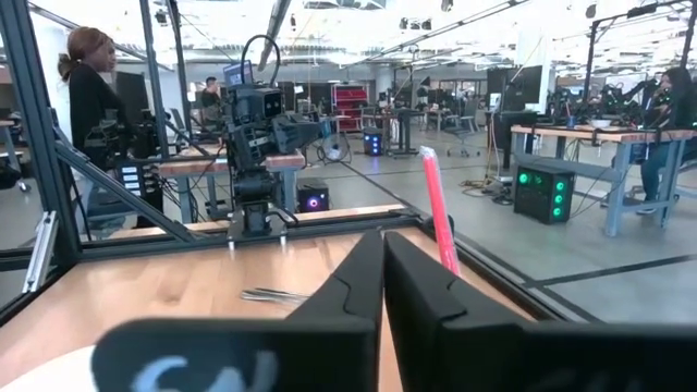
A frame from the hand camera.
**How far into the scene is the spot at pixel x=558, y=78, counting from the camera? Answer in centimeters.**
419.4 centimeters

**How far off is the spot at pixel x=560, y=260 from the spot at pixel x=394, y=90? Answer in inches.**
131.5 inches

